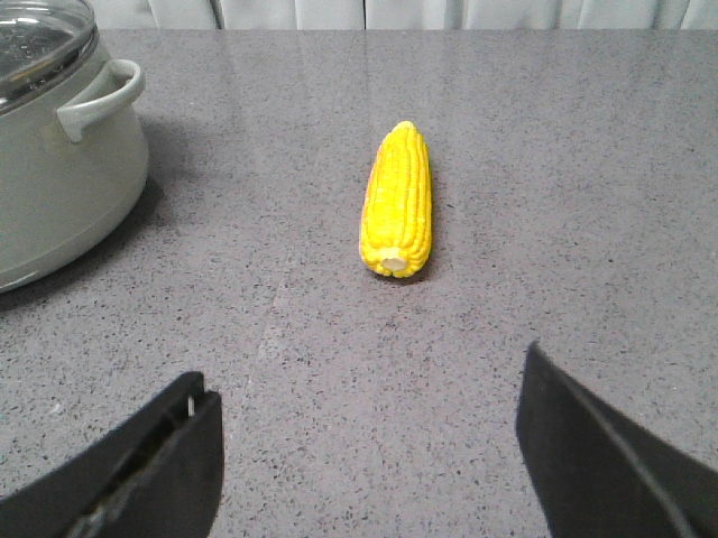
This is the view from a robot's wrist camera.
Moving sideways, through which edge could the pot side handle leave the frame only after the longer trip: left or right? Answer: Right
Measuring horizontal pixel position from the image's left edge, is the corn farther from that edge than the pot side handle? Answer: Yes
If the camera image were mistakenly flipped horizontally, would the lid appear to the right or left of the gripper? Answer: Right
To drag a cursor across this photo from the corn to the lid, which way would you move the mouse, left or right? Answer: Left
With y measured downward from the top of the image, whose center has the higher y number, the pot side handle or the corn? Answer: The corn
